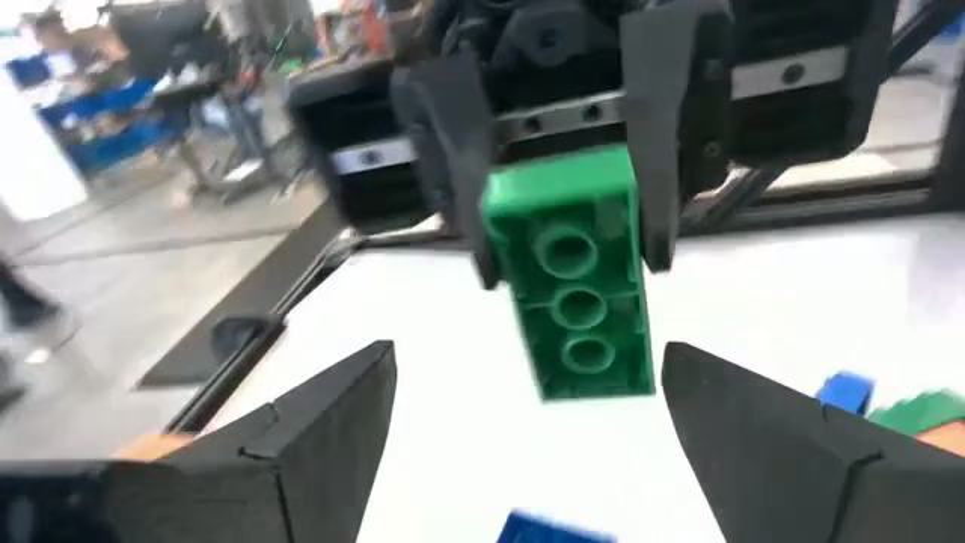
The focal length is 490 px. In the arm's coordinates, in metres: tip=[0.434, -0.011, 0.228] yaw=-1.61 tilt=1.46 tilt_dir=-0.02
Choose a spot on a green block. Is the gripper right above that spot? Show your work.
Green block: pixel (575, 272)
Where the gripper would land: below the image
Gap right in the image ≈ 0.013 m
Gap up in the image ≈ 0.012 m
Image right, in the arm's axes = (cos(yaw), sin(yaw)) = (cos(-1.61), sin(-1.61)) = (-0.039, -0.999)
Image up, in the arm's axes = (-sin(yaw), cos(yaw)) = (0.999, -0.039)
Move = gap right · image right + gap up · image up = 0.013 · (-0.039, -0.999) + 0.012 · (0.999, -0.039) = (0.011, -0.013) m
New position = tip + move = (0.434, -0.011) + (0.011, -0.013) = (0.445, -0.024) m
Length of the move = √(0.011² + (-0.013)²) = 0.017 m
Lined up (within 0.02 m)? 0.017 < 0.02, so yes
